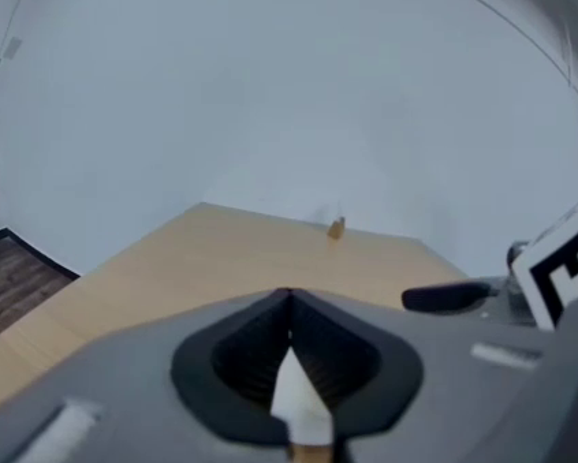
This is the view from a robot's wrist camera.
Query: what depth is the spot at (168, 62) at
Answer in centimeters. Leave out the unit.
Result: 55.9
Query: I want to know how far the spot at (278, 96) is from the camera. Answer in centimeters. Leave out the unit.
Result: 64.5
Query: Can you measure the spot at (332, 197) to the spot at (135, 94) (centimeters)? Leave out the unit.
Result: 92.3
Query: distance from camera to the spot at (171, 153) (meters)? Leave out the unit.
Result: 0.701
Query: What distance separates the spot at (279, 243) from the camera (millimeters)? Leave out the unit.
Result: 625
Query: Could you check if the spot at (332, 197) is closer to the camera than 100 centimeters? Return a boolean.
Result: true
